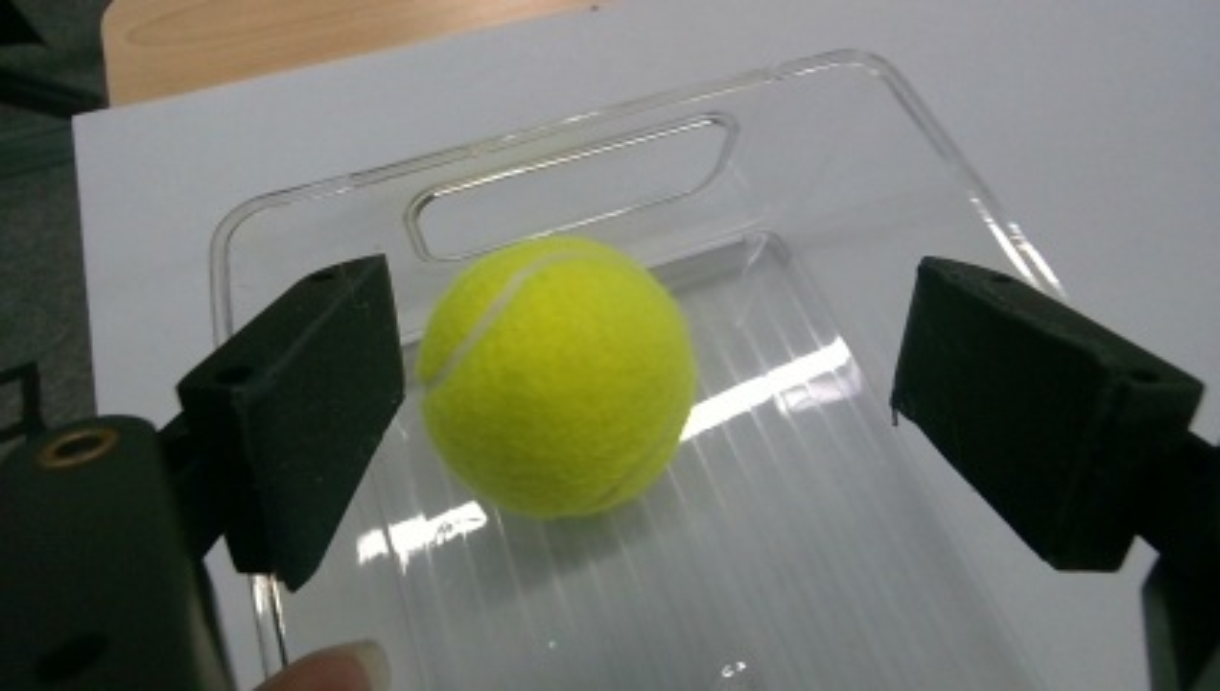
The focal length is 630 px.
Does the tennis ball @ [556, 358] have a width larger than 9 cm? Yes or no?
No.
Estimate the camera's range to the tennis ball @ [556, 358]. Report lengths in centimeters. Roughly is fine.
13
